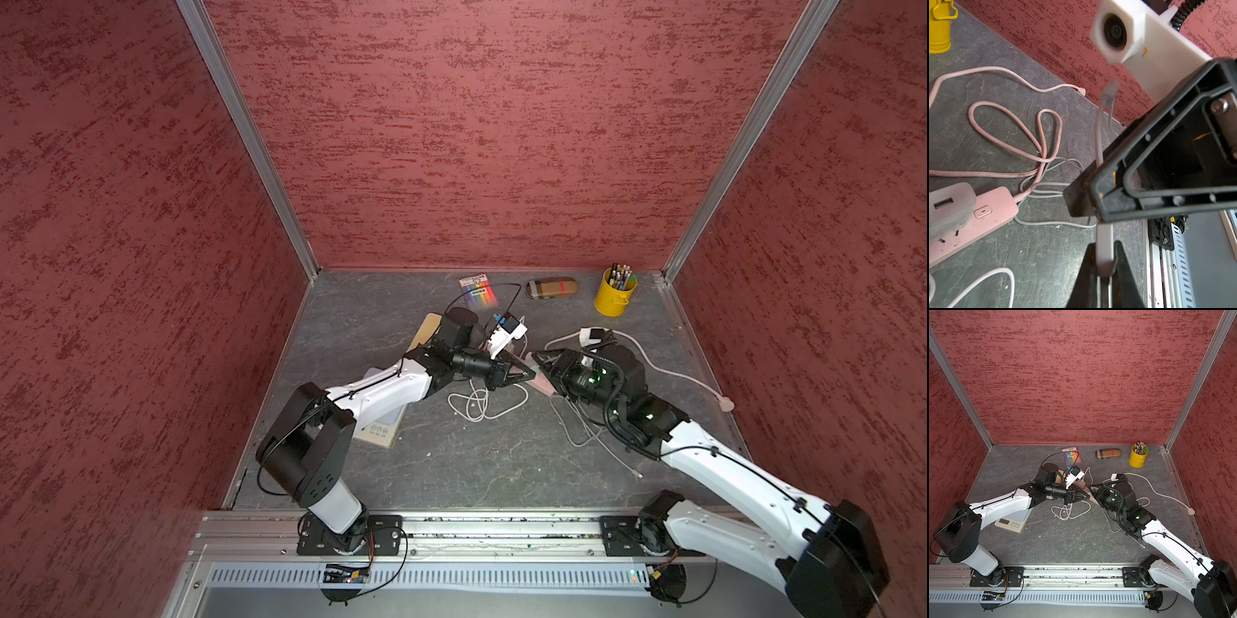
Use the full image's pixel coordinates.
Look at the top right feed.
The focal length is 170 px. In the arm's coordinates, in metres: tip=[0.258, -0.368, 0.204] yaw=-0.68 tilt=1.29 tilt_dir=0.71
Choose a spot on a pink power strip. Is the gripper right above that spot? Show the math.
Pink power strip: pixel (986, 207)
Spot straight below the gripper: (1103, 250)
Offset right in the image ≈ -0.072 m
Offset up in the image ≈ 0.076 m
Image right, in the arm's axes = (cos(yaw), sin(yaw)) = (cos(-0.68), sin(-0.68)) = (0.778, -0.629)
Image up, in the arm's axes = (-sin(yaw), cos(yaw)) = (0.629, 0.778)
Move = offset right × image right + offset up × image up = -0.072 × (0.778, -0.629) + 0.076 × (0.629, 0.778) = (-0.008, 0.104) m
New position = tip + move = (0.258, -0.368) + (-0.008, 0.104) = (0.250, -0.264) m
Length of the move = √((-0.008)² + 0.104²) = 0.104 m
Lined up (within 0.02 m)? 0.104 ≥ 0.02, so no
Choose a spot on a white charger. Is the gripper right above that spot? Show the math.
White charger: pixel (939, 210)
Spot straight below the gripper: (1103, 250)
Offset right in the image ≈ -0.100 m
Offset up in the image ≈ 0.040 m
Image right, in the arm's axes = (cos(yaw), sin(yaw)) = (cos(-0.68), sin(-0.68)) = (0.778, -0.629)
Image up, in the arm's axes = (-sin(yaw), cos(yaw)) = (0.629, 0.778)
Move = offset right × image right + offset up × image up = -0.100 × (0.778, -0.629) + 0.040 × (0.629, 0.778) = (-0.053, 0.094) m
New position = tip + move = (0.258, -0.368) + (-0.053, 0.094) = (0.205, -0.274) m
Length of the move = √((-0.053)² + 0.094²) = 0.108 m
Lined up (within 0.02 m)? 0.108 ≥ 0.02, so no
